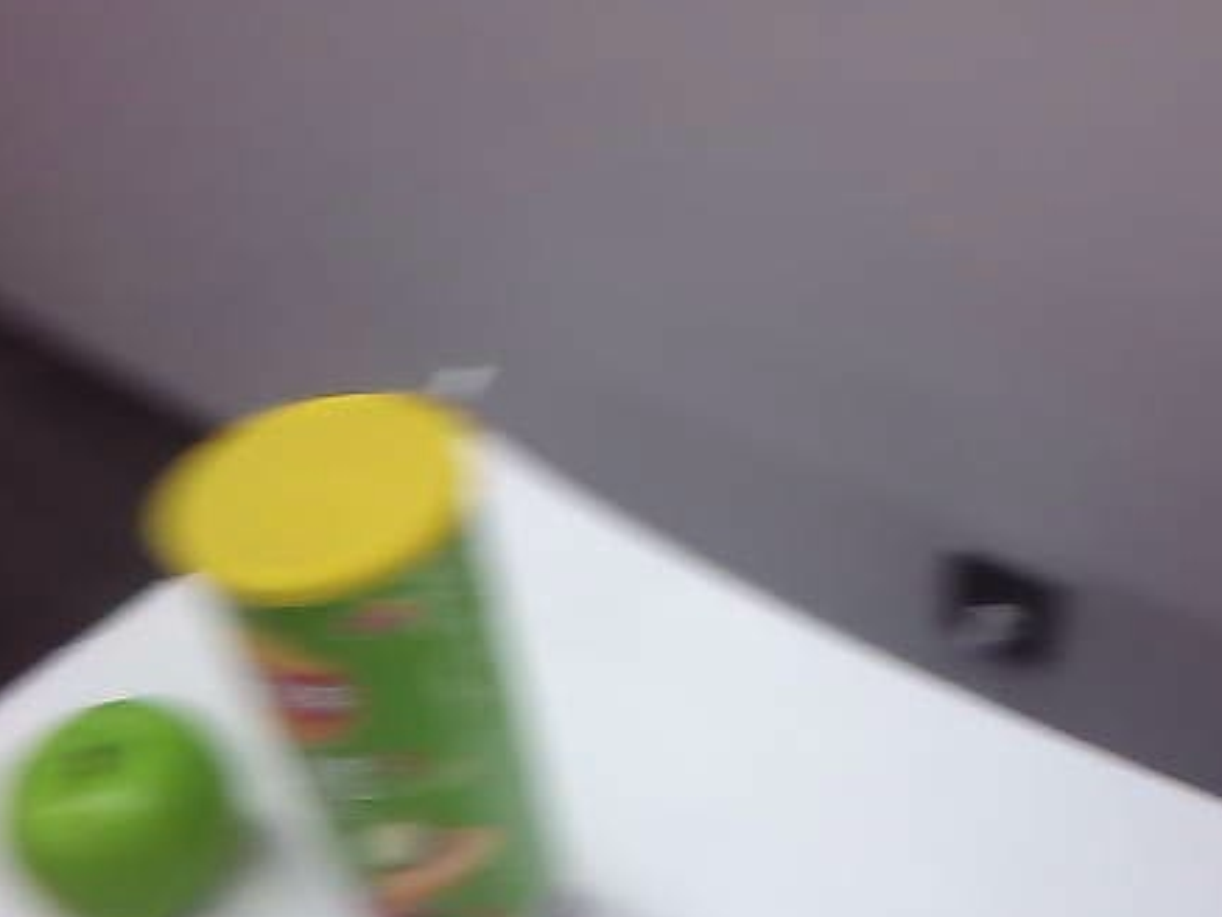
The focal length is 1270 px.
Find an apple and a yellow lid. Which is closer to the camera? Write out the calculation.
Apple: pixel (121, 826), depth ~ 42.2 cm
Yellow lid: pixel (308, 499), depth ~ 30.3 cm
Compare the depths: 30.3 < 42.2
Closer to the camera: yellow lid
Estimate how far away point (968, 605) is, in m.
0.990
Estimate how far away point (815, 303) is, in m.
0.907
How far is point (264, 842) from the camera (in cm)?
49.2
